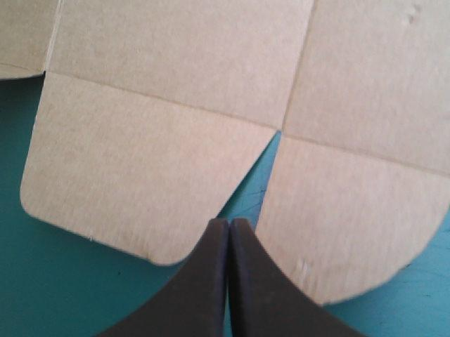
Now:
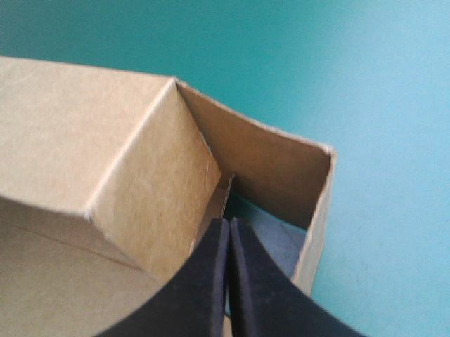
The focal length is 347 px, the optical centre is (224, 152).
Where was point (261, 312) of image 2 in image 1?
on the gripper
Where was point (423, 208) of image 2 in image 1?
out of view
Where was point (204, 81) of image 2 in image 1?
out of view
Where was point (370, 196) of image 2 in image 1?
out of view
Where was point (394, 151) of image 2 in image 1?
out of view
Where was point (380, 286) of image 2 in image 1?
out of view
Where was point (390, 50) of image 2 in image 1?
out of view
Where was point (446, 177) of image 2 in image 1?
out of view
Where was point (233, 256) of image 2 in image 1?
on the gripper
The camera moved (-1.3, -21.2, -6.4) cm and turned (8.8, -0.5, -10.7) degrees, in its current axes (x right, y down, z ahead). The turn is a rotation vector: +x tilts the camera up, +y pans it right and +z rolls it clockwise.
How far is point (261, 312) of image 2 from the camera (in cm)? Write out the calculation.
Match in image 1: it moves with the camera, so can't triangulate
Depth by eye ≈ 6.7 cm
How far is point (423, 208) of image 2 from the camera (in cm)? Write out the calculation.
Match in image 1: out of view, so can't triangulate
Depth by eye ≈ 32.4 cm
